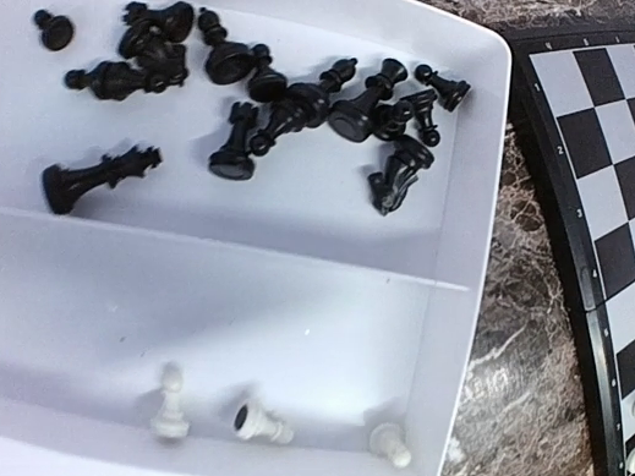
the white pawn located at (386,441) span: 20 millimetres.
